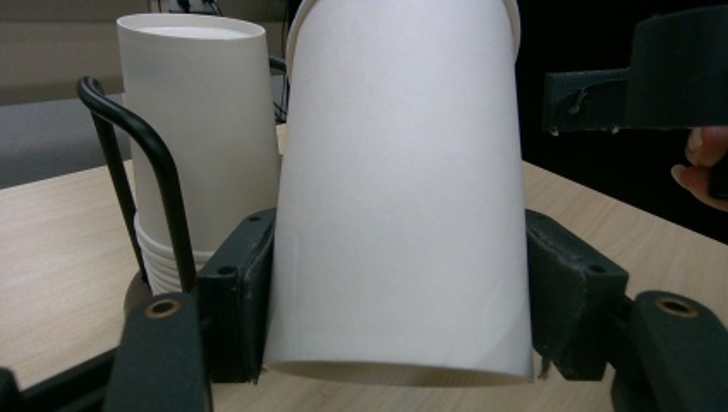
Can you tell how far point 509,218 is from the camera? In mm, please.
It's about 72 mm away.
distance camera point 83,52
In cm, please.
118.6 cm or so.
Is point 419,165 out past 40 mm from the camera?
yep
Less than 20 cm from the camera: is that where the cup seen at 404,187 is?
yep
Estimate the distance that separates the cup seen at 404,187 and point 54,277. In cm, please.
Best guess: 25.1 cm.
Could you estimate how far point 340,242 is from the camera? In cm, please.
Estimated at 6.5 cm.
